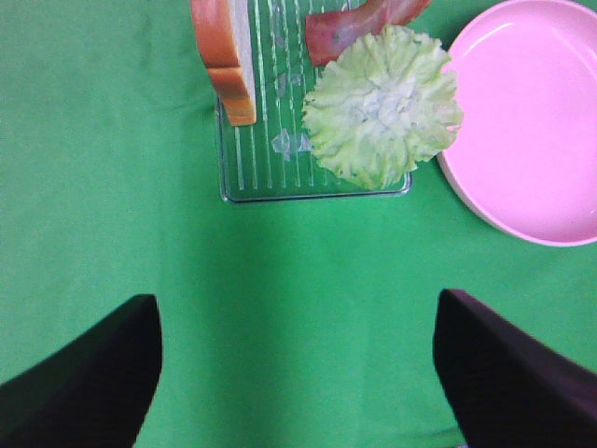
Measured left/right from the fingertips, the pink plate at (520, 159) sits 195 millimeters to the right.
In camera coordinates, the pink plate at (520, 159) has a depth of 396 millimeters.
